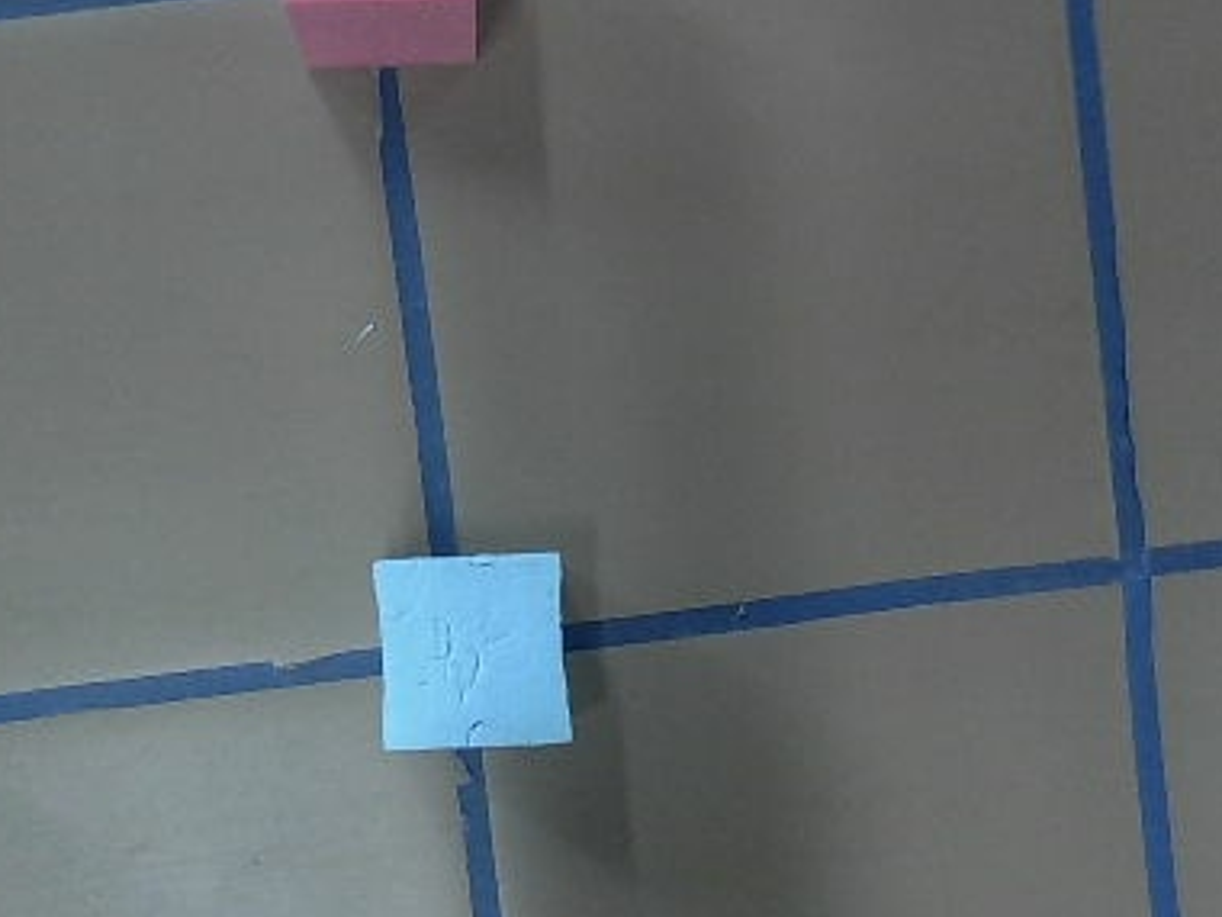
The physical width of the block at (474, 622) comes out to 5.5 cm.
